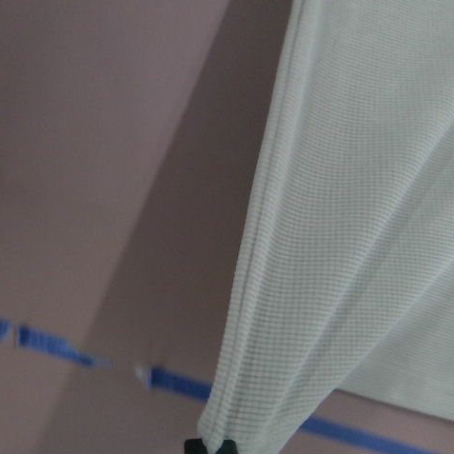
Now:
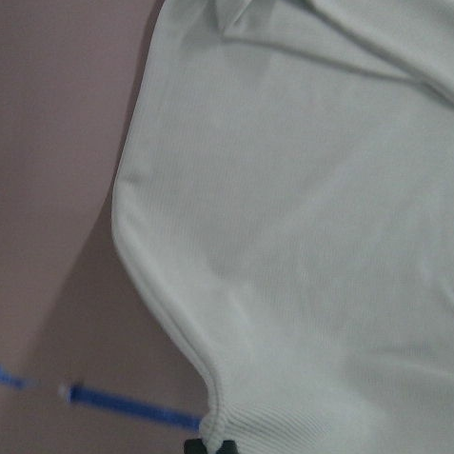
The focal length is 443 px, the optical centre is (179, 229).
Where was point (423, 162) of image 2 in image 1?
out of view
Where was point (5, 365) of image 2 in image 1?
[71, 338]
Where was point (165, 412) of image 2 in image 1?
hidden
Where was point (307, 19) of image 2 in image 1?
out of view
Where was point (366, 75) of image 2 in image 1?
out of view
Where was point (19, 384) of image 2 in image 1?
[88, 362]
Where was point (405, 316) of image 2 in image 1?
out of view
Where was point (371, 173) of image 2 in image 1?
out of view
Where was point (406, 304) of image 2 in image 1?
out of view
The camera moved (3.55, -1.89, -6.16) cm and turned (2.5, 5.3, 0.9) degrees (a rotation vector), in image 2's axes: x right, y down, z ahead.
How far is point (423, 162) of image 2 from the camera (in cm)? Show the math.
Match in image 1: out of view, so can't triangulate
Depth by eye ≈ 35.8 cm
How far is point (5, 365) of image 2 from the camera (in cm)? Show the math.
Match in image 1: (71, 338)
Lens distortion: small
With the camera's turn undone = (71, 338) rotated by (-2.5, -5.3, -0.9) degrees = (27, 364)
Disparity in x = 27 - 5 = 22 px
Pixels from centre = 27 - 179 = -152 px
Depth = (focal length · move right - pixels from centre · move ahead) / disparity = (443 · 3.55 - (-152) · (-6.16)) / 22 = (1572.65 - 936.32) / 22 = 636.33 / 22 = 28.9 cm
